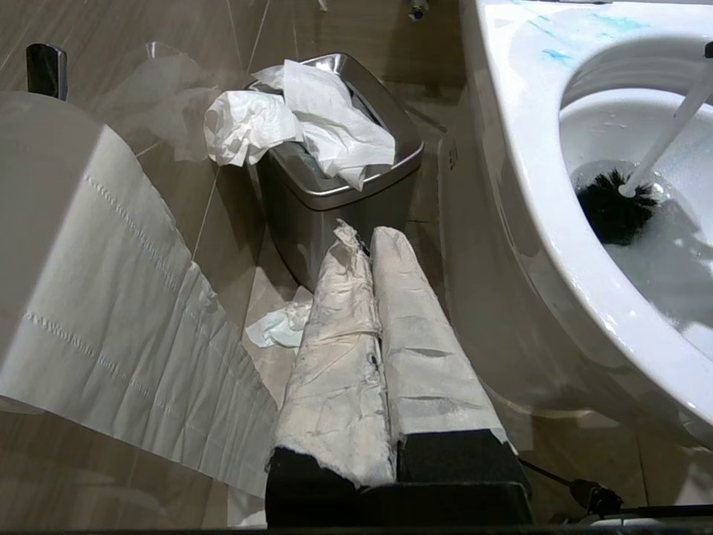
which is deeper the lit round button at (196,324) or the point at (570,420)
I don't see any lit round button in this image.
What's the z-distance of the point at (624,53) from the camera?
That's 0.531 m.
